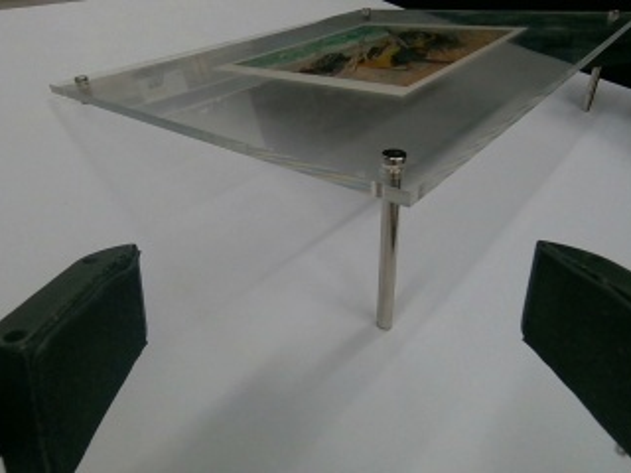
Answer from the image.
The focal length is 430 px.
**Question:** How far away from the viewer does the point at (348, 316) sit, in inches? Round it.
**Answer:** About 7 in

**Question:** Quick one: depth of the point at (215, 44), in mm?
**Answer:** About 348 mm

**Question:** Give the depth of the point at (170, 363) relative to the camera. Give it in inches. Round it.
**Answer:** About 6 in

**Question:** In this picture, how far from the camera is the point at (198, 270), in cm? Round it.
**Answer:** About 17 cm

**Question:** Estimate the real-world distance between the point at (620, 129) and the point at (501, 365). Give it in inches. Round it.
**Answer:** About 10 in

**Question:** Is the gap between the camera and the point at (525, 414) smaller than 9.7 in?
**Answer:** Yes

